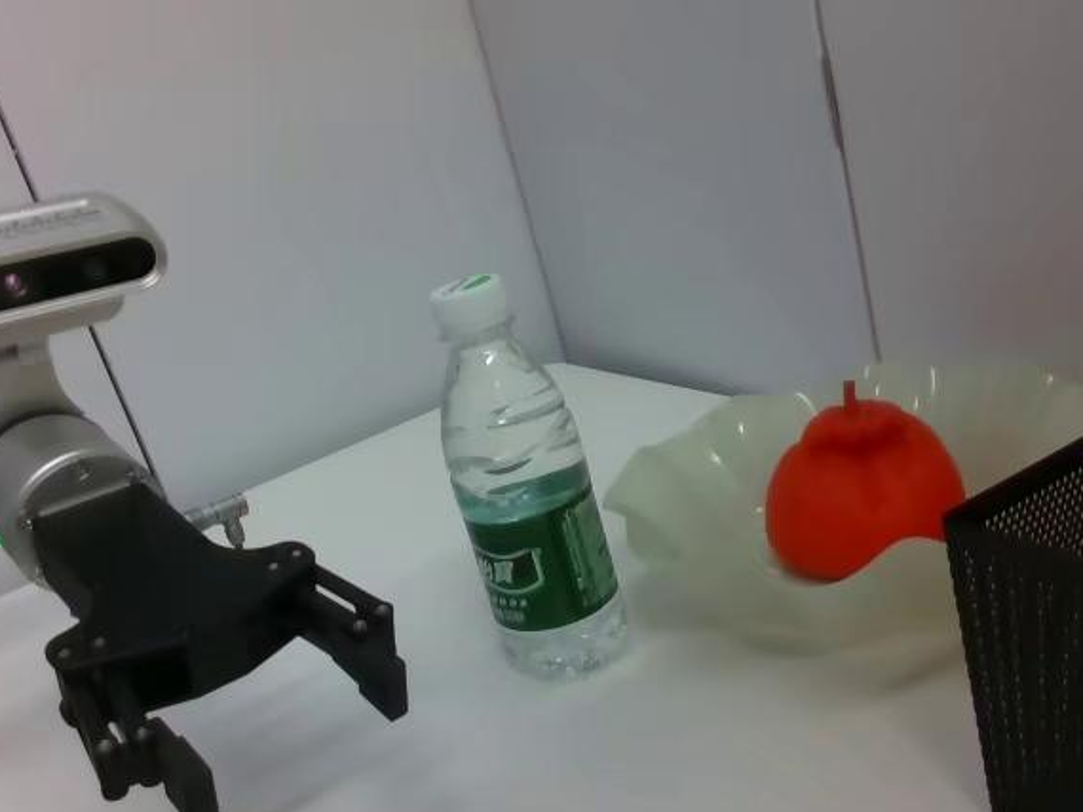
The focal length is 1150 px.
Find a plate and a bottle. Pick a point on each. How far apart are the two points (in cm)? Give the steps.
Plate: at (703, 495), depth ≈ 58.6 cm
Bottle: at (532, 516), depth ≈ 48.1 cm
Offset across the image ≈ 9.1 cm
Depth offset = 58.6 − 48.1 = 10.5 cm
Straight-line distance = √(offset across the image² + depth offset²) = √(9.1² + 10.5²) = 13.9 cm
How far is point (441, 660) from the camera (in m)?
0.56
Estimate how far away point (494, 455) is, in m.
0.47
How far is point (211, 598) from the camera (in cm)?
36.6
